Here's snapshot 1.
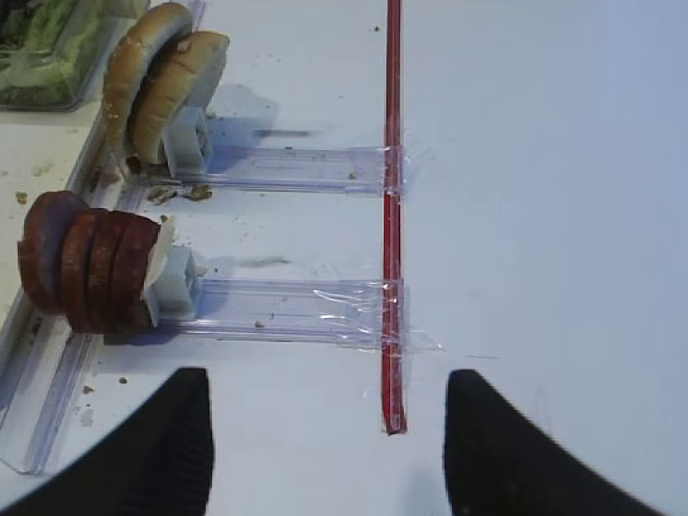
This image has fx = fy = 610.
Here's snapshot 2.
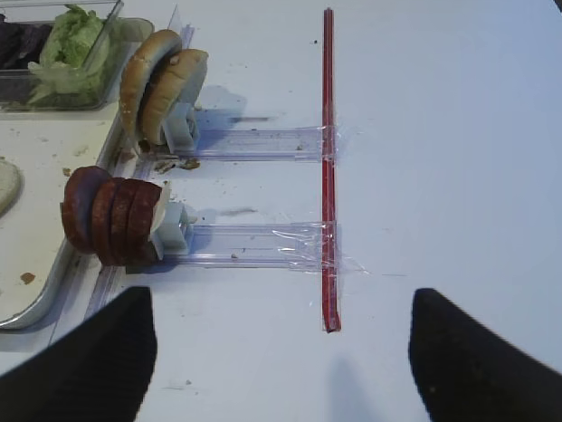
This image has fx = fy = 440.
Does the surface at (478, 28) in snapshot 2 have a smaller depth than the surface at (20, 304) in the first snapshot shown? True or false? false
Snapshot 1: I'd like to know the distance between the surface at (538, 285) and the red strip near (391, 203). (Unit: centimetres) ~10.1 cm
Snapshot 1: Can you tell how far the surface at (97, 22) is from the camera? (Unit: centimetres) ~46.9 cm
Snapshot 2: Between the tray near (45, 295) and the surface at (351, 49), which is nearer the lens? the tray near (45, 295)
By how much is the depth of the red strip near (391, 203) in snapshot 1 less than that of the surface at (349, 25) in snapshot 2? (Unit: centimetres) 12.2 cm
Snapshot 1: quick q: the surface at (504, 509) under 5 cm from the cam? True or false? false
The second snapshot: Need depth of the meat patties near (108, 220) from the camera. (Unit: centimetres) ~29.6 cm
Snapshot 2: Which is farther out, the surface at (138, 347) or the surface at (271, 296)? the surface at (271, 296)
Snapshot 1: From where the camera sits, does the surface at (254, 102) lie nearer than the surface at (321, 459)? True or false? false
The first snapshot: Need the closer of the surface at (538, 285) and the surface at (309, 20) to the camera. the surface at (538, 285)
